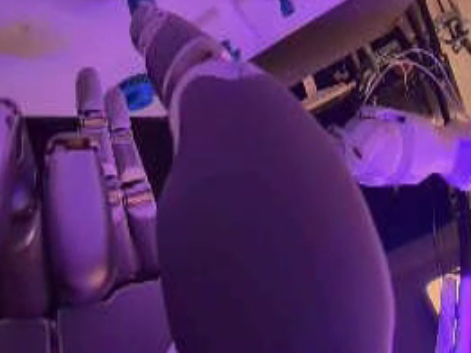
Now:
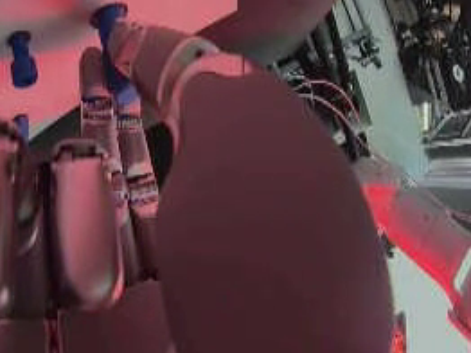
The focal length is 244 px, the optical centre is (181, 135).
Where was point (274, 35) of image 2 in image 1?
[380, 13]
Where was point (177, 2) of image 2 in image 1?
out of view
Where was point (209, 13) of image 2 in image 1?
out of view
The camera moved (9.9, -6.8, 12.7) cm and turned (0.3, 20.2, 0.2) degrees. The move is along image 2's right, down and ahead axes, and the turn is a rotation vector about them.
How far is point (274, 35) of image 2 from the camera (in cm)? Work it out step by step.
Same point in image 1: (380, 13)
Lens distortion: too large to triangulate
Depth ≈ 35.4 cm
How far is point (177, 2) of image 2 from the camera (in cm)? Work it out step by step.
Same point in image 1: out of view, so can't triangulate
Depth ≈ 15.9 cm
